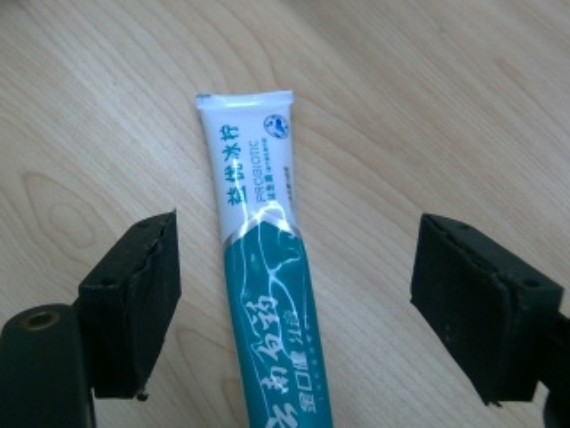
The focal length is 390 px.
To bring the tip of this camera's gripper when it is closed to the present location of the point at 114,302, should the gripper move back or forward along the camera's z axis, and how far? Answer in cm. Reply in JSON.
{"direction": "back", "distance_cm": 4.8}

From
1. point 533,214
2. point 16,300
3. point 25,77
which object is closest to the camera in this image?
point 16,300

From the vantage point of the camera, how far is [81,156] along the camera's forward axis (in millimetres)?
172

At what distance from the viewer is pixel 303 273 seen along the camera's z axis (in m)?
0.157

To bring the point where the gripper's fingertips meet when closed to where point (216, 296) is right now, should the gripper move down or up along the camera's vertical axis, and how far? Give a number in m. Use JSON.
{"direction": "down", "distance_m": 0.029}

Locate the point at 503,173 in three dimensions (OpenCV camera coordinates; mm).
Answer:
(113, -21, 207)

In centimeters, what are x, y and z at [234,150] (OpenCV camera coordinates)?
(-2.2, -2.7, 16.7)

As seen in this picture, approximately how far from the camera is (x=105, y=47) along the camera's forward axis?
18.9 cm

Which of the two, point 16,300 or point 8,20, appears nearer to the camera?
point 16,300

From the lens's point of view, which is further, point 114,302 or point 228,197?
point 228,197

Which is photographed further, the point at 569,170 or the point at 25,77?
the point at 569,170

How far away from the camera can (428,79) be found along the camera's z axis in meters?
0.214

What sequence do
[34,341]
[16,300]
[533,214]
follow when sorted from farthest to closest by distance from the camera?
[533,214] > [16,300] > [34,341]

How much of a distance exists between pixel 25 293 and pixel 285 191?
0.116 meters

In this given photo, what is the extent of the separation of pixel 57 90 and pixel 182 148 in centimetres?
6.7

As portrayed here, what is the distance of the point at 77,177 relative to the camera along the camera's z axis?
0.169m

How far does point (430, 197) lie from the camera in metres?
0.197

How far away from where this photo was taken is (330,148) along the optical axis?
19.4 centimetres

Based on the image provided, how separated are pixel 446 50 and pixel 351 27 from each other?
0.055 metres

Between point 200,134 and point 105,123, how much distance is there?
0.045m

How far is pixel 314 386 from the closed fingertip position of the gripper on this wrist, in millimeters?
68

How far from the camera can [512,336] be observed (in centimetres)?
6.9

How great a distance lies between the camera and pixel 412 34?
0.220 m

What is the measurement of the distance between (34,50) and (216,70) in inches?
3.51

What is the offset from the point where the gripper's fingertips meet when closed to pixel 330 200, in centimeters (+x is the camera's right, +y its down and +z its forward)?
(1.9, -1.3, 7.5)

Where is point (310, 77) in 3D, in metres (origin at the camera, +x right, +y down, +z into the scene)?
(0.013, -0.071, 0.203)

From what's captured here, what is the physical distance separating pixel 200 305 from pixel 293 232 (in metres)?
0.051
